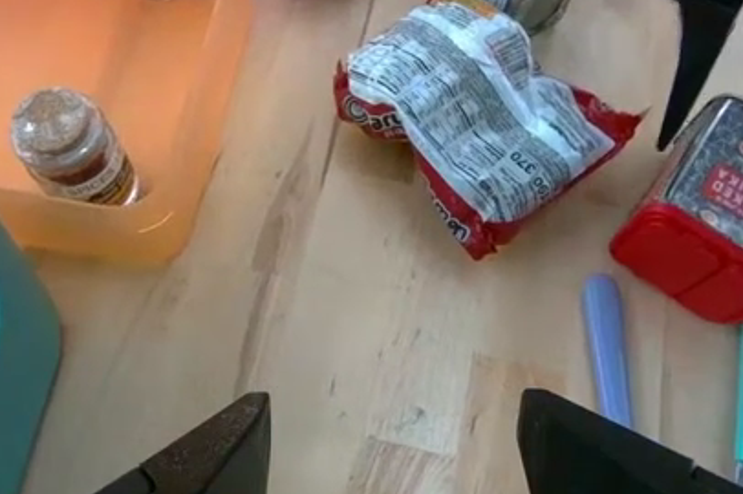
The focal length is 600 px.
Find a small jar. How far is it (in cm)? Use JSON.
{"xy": [66, 143], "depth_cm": 23.8}
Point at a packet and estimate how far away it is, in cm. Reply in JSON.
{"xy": [443, 86], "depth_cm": 26.4}
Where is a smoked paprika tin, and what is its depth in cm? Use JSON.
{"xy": [712, 240], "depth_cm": 24.5}
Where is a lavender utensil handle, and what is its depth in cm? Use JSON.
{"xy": [603, 297], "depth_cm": 27.9}
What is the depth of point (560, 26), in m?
0.34
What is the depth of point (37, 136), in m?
0.24
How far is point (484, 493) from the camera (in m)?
0.25
